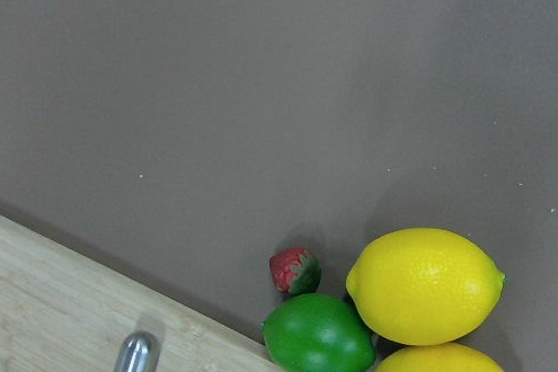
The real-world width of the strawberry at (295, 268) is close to 3.3 cm.
